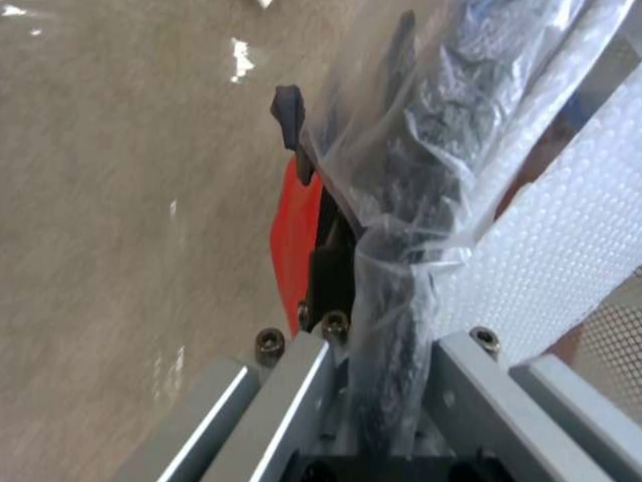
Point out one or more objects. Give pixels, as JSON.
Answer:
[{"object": "red bin wall", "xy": [296, 234]}]

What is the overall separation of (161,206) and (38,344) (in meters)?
0.155

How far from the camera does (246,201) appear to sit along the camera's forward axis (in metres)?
0.437

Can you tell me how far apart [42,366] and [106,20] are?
11.34 inches

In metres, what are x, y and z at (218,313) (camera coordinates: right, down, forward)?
(-0.127, 0.068, 0.409)

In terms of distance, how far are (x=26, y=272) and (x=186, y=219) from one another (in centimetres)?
15.8

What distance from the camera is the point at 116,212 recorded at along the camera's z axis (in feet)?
1.218

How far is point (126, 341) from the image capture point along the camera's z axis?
357 mm

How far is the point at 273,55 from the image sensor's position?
458 millimetres

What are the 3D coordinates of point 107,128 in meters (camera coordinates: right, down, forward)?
(-0.243, -0.096, 0.371)

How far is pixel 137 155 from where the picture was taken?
0.383 m

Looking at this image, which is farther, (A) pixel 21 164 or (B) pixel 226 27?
(B) pixel 226 27

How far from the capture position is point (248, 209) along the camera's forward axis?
0.438 metres

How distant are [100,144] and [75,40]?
88mm

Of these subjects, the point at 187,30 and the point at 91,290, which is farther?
the point at 187,30

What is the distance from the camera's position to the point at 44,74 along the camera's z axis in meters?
0.347

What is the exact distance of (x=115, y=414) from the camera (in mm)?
344
